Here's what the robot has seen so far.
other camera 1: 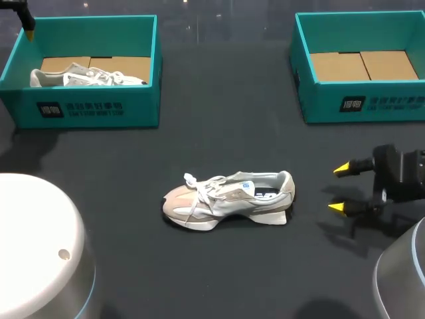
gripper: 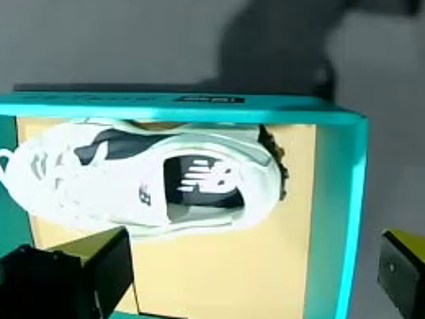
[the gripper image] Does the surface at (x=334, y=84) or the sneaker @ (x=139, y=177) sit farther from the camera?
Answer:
surface at (x=334, y=84)
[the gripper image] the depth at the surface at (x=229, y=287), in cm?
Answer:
40.0
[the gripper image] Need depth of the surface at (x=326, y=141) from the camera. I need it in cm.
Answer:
30.9
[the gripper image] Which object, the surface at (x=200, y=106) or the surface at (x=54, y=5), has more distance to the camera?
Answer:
surface at (x=54, y=5)
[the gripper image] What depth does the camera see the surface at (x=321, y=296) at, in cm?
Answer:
30.8
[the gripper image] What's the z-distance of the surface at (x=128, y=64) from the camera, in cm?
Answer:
35.5
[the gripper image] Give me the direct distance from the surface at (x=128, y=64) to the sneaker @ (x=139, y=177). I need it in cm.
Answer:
14.5
